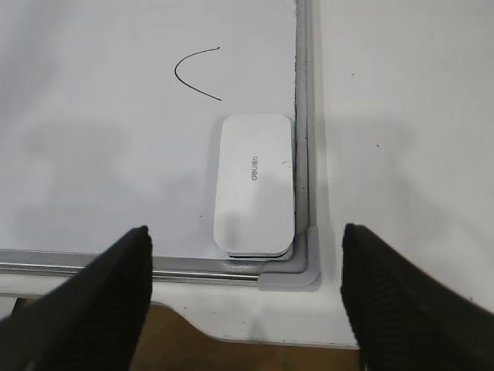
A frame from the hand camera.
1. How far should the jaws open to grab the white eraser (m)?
0.058
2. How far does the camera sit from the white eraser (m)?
0.288
